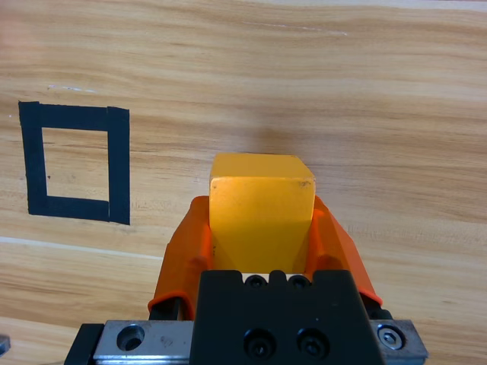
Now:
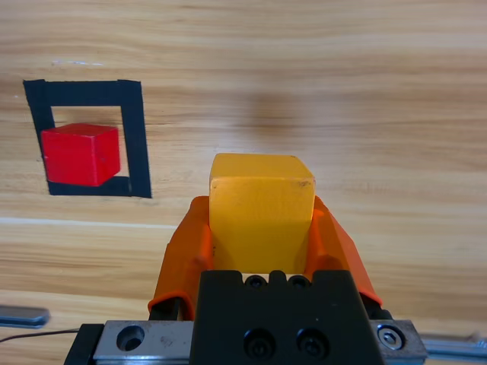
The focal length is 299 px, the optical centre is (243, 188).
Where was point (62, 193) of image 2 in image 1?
[41, 213]
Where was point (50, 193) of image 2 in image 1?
[29, 212]
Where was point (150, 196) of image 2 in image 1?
[128, 223]
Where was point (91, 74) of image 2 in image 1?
[83, 99]
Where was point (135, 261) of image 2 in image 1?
[107, 290]
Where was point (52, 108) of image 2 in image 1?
[43, 129]
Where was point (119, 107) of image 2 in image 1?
[105, 132]
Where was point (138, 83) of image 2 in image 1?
[127, 111]
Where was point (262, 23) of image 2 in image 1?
[248, 63]
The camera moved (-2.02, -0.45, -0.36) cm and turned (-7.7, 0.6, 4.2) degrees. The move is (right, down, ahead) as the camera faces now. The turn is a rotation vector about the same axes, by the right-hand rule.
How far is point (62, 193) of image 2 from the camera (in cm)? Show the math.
Same point in image 1: (41, 213)
Lens distortion: small
With the camera's turn undone = (41, 213) rotated by (7.7, -0.6, -4.2) degrees = (38, 188)
Disparity in x = 38 - 62 = -24 px
Pixels from centre = 38 - 243 = -205 px
Depth = (focal length · move right - pixels from centre · move ahead) / disparity = (299 · (-2.02) - (-205) · (-0.36)) / (-24) = (-603.98 - 73.8) / (-24) = -677.78 / (-24) = 28.2 cm
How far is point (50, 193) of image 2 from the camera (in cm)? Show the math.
Same point in image 1: (29, 212)
Lens distortion: small
With the camera's turn undone = (29, 212) rotated by (7.7, -0.6, -4.2) degrees = (26, 188)
Disparity in x = 26 - 50 = -24 px
Pixels from centre = 26 - 243 = -217 px
Depth = (focal length · move right - pixels from centre · move ahead) / disparity = (299 · (-2.02) - (-217) · (-0.36)) / (-24) = (-603.98 - 78.12) / (-24) = -682.1 / (-24) = 28.4 cm
